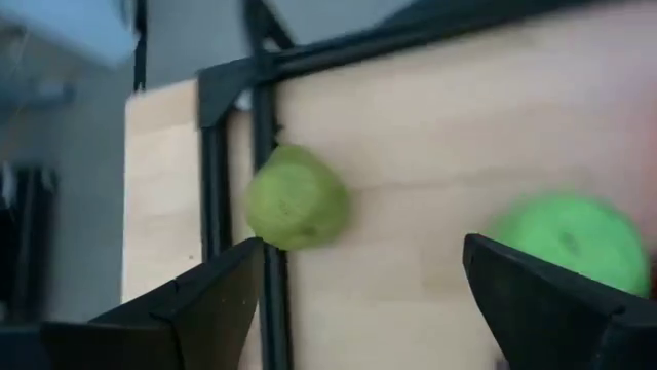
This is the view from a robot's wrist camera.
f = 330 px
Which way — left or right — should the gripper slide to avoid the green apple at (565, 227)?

left

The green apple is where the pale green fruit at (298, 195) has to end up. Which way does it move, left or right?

right

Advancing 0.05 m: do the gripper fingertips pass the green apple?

no

